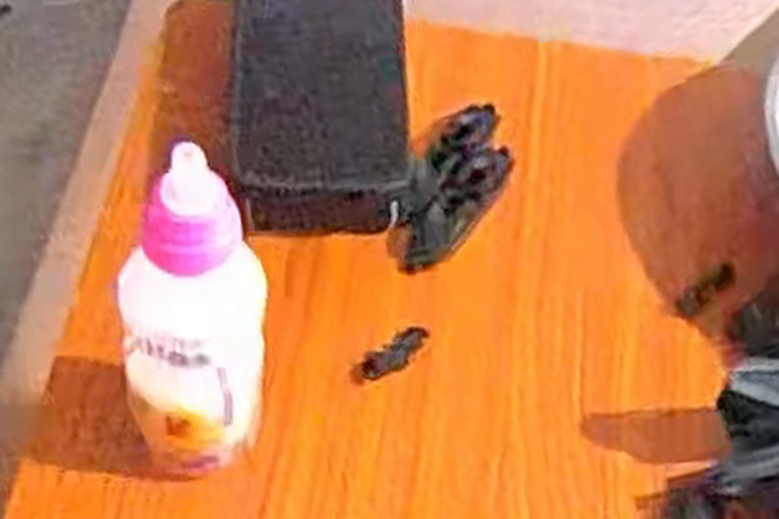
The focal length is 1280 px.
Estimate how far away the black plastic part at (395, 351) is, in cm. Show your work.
Edges: (354, 381), (428, 332)
Real span: about 3.8 cm
Span in the image = sqrt((428 - 354)^2 + (381 - 332)^2) = 89 px
Depth = focal length * real span / span in the image = 1280 * 3.8 / 89 = 54.7 cm
